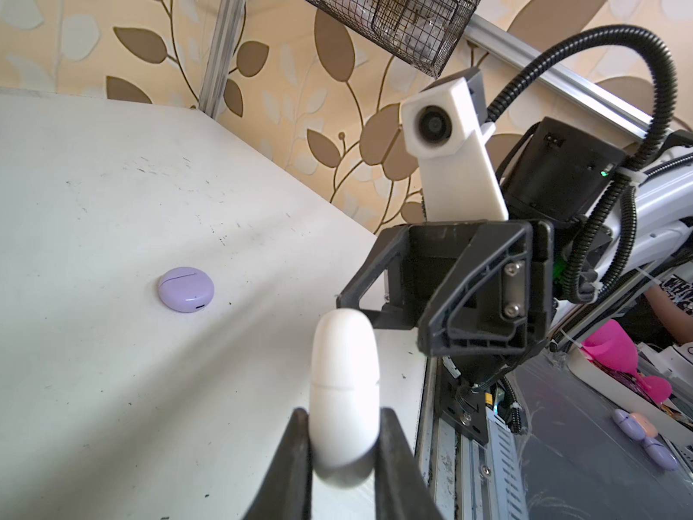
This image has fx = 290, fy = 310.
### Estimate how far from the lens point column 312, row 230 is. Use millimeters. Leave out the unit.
540

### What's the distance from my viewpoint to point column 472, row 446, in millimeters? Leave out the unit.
332

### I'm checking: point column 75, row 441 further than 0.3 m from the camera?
nope

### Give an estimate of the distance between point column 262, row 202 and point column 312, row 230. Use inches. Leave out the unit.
4.0

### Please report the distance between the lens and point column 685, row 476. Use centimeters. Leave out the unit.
52.6

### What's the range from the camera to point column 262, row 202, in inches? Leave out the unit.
20.7

